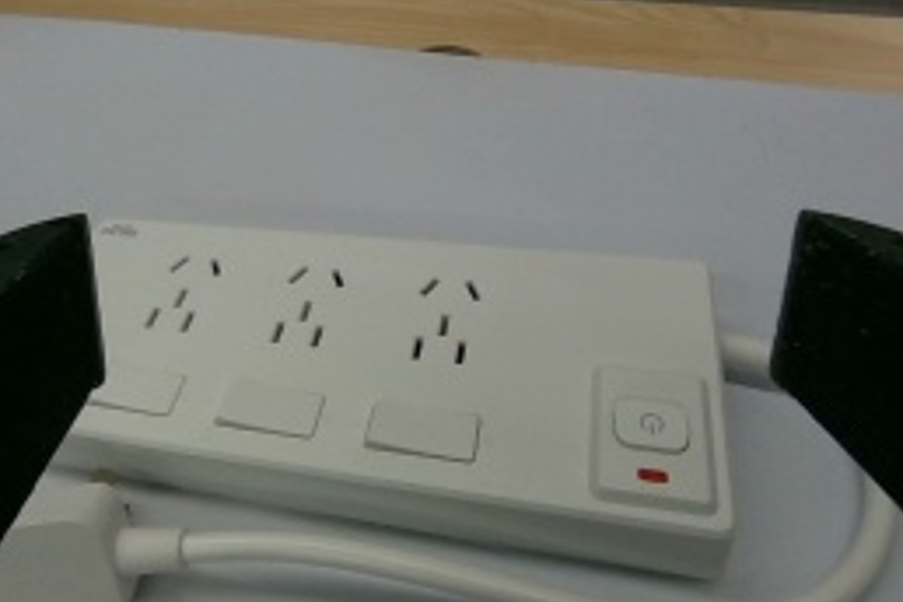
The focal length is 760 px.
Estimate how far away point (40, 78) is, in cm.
41.5
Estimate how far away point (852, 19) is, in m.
0.383
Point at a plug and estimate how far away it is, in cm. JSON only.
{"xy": [61, 554], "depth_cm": 18.8}
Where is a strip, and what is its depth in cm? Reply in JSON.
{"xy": [400, 369], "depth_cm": 21.8}
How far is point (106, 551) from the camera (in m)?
0.189
